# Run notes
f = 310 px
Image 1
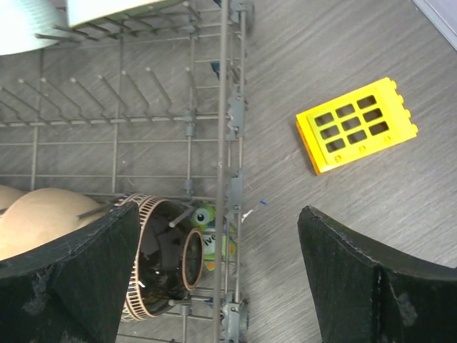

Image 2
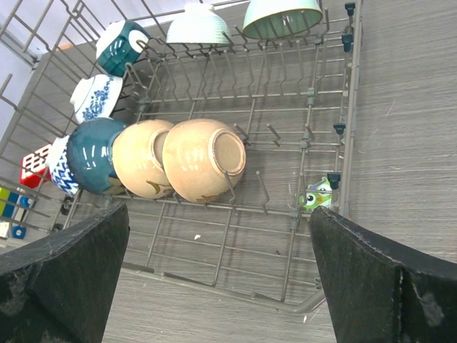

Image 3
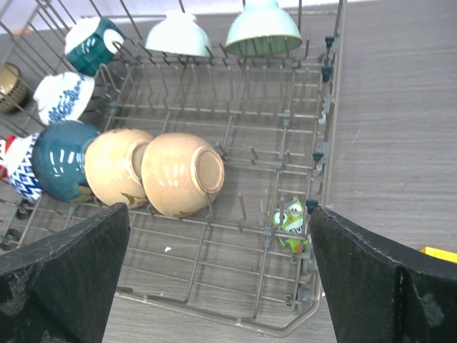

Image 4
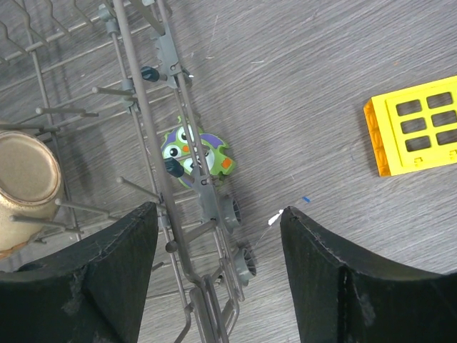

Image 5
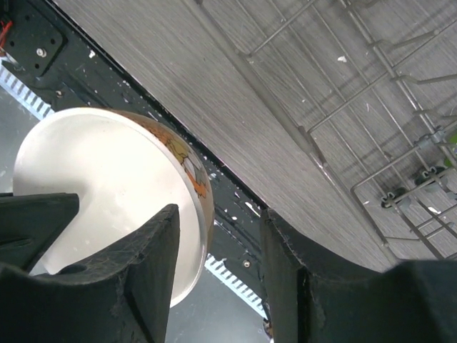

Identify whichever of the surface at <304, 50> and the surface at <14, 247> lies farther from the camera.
surface at <304, 50>

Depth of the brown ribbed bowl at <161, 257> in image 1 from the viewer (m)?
0.230

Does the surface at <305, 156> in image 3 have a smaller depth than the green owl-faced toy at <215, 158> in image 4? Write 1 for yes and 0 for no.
0

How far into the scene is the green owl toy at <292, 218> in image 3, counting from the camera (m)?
0.425

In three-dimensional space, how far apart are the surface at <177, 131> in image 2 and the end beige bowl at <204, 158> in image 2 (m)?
0.055

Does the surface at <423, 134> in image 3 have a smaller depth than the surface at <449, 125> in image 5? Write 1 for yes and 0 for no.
0

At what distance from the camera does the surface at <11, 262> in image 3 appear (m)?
0.077

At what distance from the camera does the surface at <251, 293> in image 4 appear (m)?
0.287

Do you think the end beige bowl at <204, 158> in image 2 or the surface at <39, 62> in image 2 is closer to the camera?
end beige bowl at <204, 158> in image 2

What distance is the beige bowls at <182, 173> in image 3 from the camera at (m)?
0.364

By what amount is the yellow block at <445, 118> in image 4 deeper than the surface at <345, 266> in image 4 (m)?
0.155

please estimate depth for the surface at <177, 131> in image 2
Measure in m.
0.388

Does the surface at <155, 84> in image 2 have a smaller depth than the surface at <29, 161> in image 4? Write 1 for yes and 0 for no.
0

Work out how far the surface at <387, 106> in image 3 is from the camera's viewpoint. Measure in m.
0.497

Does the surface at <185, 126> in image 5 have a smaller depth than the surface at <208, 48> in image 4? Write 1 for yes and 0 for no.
0

